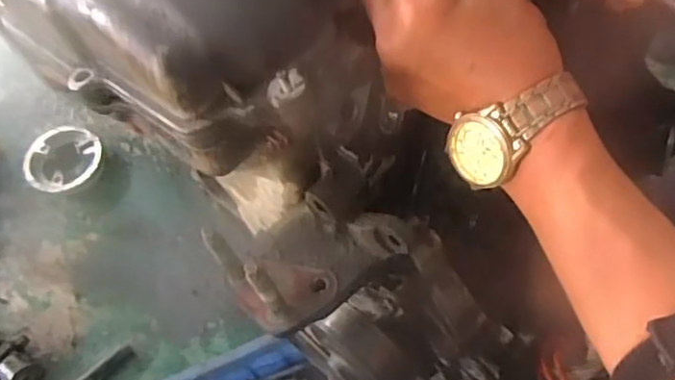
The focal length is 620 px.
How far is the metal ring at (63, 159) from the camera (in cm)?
96.5
